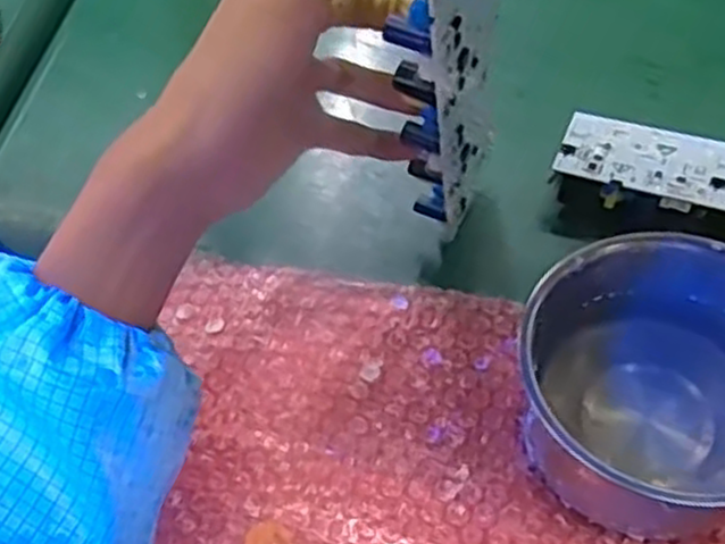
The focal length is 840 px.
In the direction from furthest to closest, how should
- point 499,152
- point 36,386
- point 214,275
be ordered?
point 499,152 > point 214,275 > point 36,386

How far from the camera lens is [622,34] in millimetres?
570

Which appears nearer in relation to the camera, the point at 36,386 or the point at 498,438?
the point at 36,386

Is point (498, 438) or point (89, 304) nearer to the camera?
point (89, 304)

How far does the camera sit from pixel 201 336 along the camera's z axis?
422 mm

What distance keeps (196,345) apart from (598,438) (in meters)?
0.197

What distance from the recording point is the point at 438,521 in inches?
14.36

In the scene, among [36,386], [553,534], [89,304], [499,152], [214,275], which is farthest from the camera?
[499,152]

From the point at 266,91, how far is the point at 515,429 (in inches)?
7.73

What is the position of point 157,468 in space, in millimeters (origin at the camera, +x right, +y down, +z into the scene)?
(-75, 72, 301)

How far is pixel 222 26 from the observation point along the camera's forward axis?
314 mm

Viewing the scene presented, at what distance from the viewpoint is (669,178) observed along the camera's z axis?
0.472m

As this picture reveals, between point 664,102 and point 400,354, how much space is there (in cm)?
25.5

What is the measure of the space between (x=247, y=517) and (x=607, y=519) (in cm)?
15.7

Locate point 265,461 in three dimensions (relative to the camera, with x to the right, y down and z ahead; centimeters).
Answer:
(-4.6, 8.9, 38.5)

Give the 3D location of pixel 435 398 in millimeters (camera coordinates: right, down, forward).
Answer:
(35, 62, 407)

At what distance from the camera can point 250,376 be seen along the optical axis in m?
0.410

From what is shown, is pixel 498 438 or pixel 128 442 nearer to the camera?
pixel 128 442

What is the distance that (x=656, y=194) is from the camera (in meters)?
0.467

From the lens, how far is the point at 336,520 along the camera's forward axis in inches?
14.52

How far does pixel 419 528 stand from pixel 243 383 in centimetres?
11.0

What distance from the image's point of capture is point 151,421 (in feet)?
0.963

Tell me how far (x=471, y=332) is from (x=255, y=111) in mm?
171
